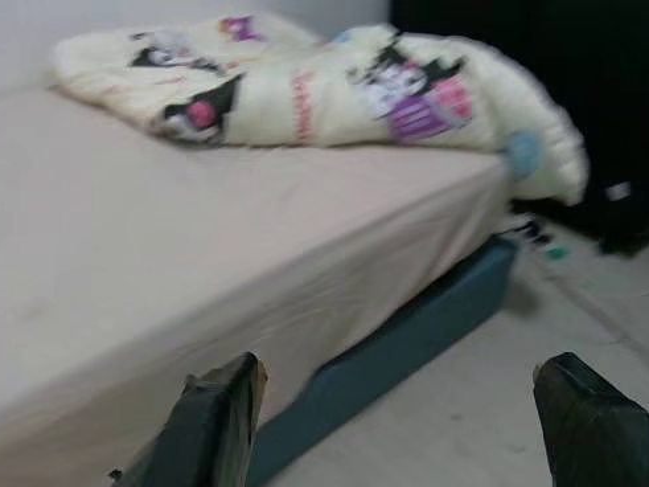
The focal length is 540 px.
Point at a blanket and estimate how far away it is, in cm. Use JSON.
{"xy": [241, 80], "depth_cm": 90.1}
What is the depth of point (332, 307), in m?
0.807
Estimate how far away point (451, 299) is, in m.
1.053
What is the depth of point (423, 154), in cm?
93.7
